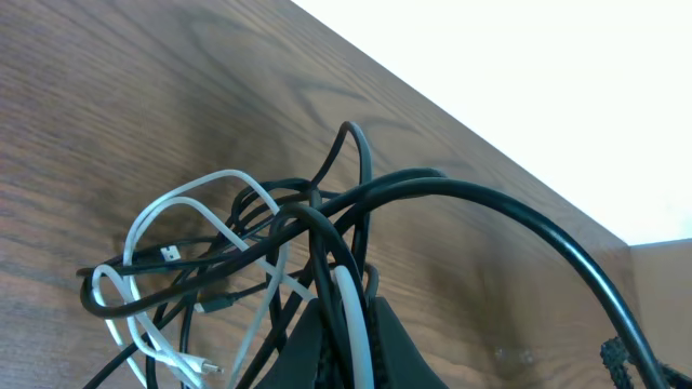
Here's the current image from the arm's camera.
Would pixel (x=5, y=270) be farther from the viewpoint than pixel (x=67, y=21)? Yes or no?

no

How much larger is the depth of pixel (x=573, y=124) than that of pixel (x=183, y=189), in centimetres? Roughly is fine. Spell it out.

twenty-four centimetres

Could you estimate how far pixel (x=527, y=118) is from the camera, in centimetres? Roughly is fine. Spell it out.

fifty-one centimetres

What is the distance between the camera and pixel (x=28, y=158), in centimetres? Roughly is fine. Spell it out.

twenty-two centimetres

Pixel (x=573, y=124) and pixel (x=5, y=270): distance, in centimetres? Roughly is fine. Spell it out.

sixty-two centimetres

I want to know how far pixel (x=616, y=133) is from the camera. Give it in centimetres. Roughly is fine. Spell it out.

fifty-one centimetres

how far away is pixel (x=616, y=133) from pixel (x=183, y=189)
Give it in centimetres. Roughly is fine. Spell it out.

fifty-eight centimetres

